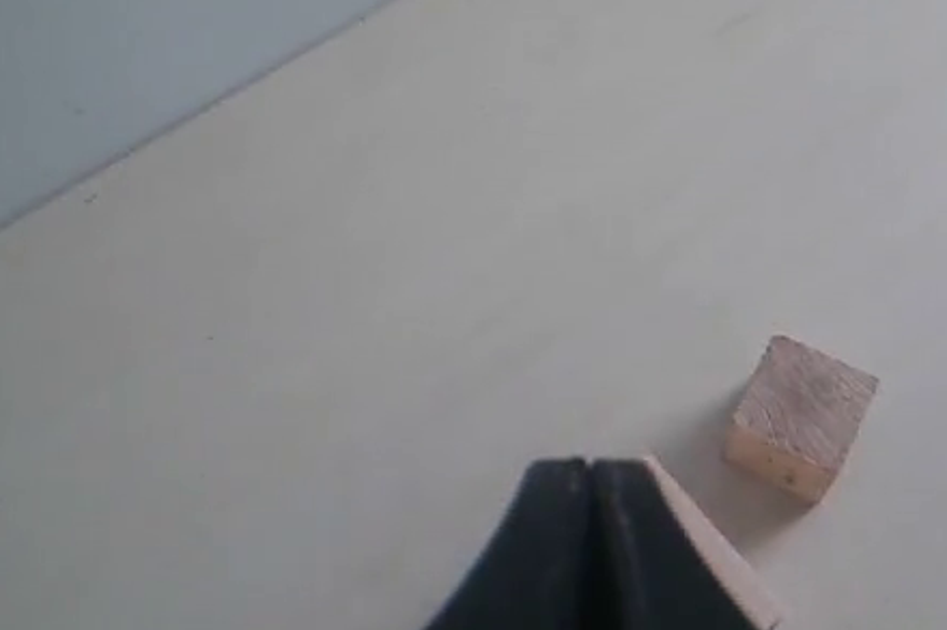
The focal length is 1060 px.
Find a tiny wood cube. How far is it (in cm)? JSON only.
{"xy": [795, 424], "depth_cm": 45.1}
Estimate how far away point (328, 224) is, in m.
0.56
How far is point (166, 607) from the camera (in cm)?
46.9
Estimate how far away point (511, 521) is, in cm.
9.9
